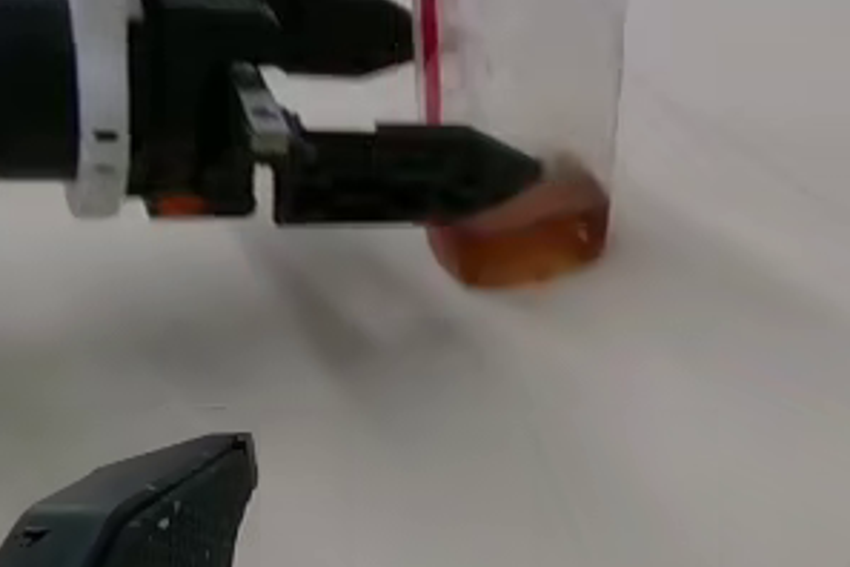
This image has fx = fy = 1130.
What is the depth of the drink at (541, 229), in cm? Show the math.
Real size ≈ 5.5 cm
Edges: (454, 273), (608, 196)
Size in the image = √((608 - 454)² + (273 - 196)²) = 172 px
Distance from the camera = focal length × real size / size in the image = 1130 × 5.5 / 172 = 36.1 cm
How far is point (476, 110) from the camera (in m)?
0.33
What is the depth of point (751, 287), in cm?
37.3
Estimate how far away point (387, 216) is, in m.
0.31
